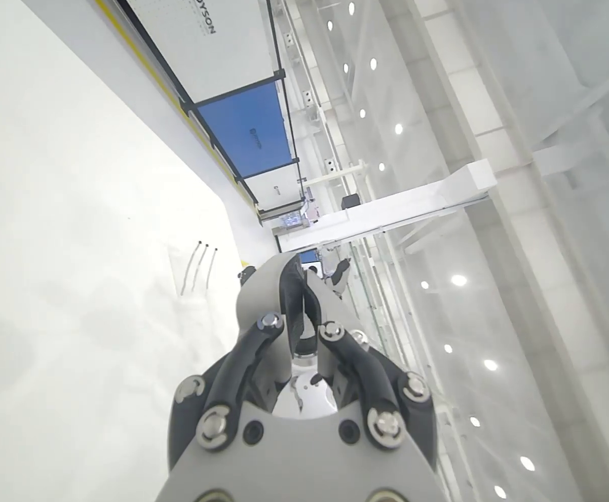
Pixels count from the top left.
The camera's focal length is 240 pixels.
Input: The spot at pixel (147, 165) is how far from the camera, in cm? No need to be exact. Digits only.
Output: 40
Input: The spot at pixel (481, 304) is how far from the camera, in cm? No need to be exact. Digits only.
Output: 283
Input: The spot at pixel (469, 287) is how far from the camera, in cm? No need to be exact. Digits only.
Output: 297
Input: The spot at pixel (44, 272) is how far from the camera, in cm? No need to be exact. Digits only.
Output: 19
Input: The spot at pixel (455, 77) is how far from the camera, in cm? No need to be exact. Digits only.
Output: 223
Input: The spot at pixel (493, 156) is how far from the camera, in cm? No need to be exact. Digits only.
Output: 213
